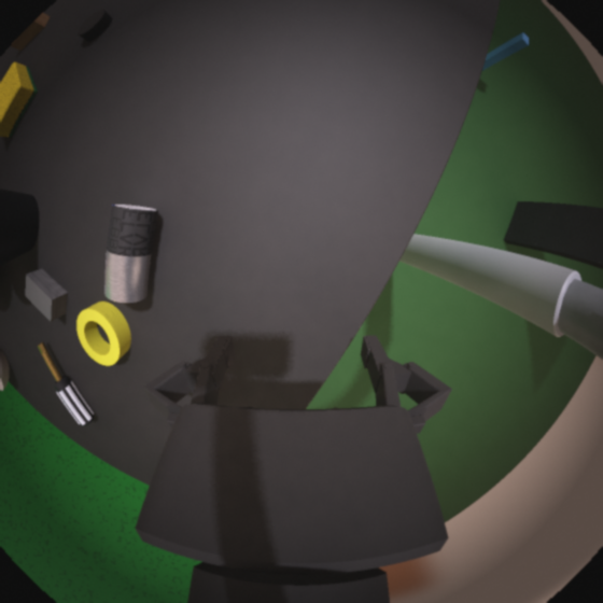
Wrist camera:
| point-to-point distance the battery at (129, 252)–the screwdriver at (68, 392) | 8 in |
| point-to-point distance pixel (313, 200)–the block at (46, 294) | 10 in |
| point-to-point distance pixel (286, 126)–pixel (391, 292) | 35 in |
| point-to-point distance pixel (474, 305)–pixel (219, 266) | 49 in |
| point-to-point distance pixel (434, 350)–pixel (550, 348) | 54 in |
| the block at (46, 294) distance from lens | 5 in |
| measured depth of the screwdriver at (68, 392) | 7 in |
